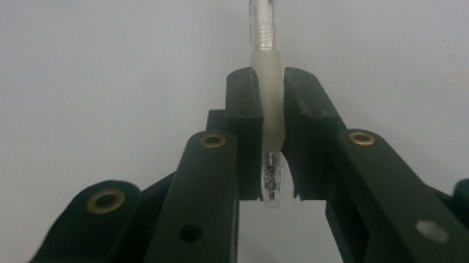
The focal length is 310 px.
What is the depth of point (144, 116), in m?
0.17
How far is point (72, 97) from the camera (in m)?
0.18
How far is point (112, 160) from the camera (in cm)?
16.0
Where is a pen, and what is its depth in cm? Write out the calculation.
Location: (269, 63)
Endpoints: (252, 68), (281, 67)
Apparent size = √((281 - 252)² + (68 - 67)²) = 29 px
True size ≈ 1.0 cm
Distance = focal length × true size / apparent size = 310 × 1.0 / 29 = 10.7 cm
